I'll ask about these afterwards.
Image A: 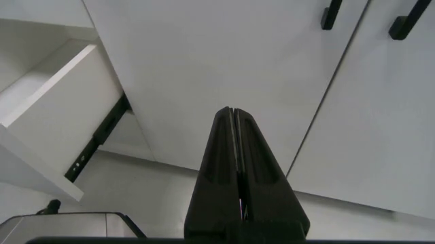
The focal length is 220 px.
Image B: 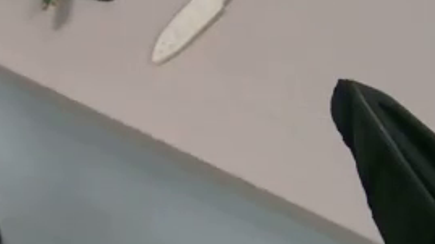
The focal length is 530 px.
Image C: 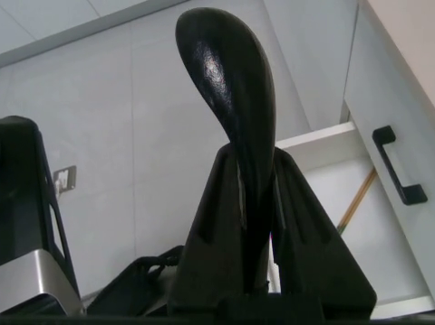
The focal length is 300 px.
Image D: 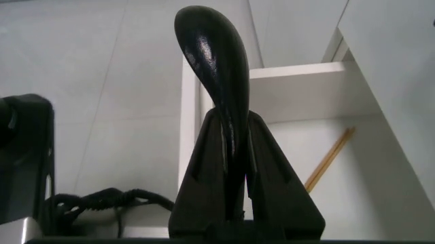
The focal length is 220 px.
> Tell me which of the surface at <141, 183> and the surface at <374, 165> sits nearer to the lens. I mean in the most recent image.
It looks like the surface at <374, 165> is nearer.
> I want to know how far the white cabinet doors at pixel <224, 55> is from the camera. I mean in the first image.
361 mm, roughly.
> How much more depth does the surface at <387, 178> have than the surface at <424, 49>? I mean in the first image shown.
About 223 mm.
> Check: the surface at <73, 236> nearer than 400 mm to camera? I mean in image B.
no
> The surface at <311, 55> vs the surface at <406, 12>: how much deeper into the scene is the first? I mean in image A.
That's about 72 mm.
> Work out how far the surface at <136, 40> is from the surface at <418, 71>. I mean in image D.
Around 1250 mm, point to point.
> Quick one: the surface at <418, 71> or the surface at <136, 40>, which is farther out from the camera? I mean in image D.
That would be the surface at <136, 40>.
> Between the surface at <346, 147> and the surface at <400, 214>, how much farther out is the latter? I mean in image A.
Something like 202 mm.
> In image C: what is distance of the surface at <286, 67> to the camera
Somewhere near 1292 mm.
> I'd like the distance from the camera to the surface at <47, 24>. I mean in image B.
I'd say 445 mm.
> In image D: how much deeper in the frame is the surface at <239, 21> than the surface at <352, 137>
My estimate is 847 mm.
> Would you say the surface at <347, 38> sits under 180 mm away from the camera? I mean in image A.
no
